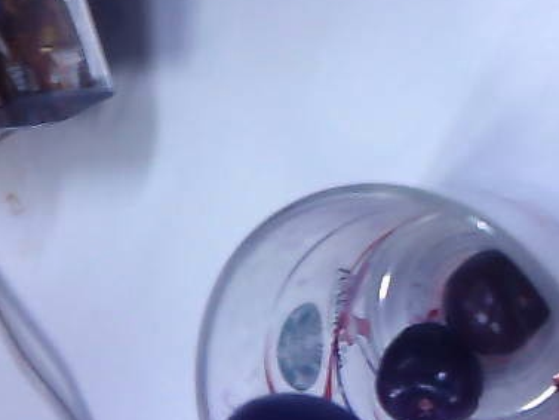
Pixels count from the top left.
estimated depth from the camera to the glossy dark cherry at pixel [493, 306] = 176 mm
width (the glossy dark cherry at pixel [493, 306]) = 25 mm
